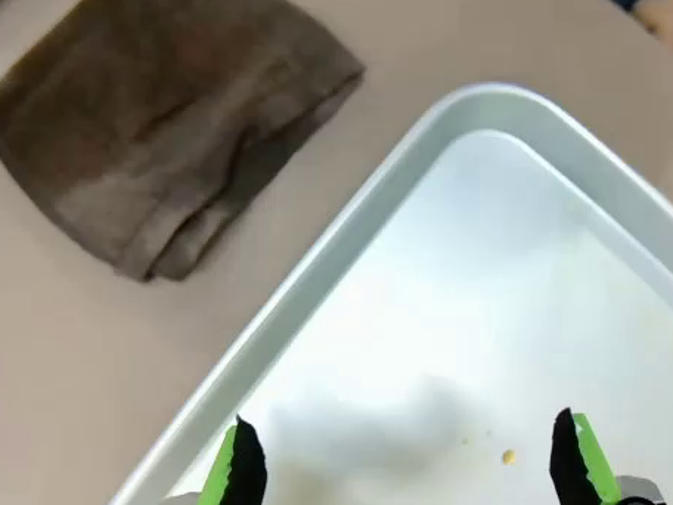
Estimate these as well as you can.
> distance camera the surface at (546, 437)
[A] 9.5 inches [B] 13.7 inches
[A] 9.5 inches
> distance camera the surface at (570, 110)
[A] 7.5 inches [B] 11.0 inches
[B] 11.0 inches
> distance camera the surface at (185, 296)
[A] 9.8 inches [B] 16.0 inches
[A] 9.8 inches
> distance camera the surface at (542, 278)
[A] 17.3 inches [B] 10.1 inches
[B] 10.1 inches
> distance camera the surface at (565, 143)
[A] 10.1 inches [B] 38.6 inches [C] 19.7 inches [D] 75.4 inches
[A] 10.1 inches
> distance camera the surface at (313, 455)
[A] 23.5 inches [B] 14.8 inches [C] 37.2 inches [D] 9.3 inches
[D] 9.3 inches
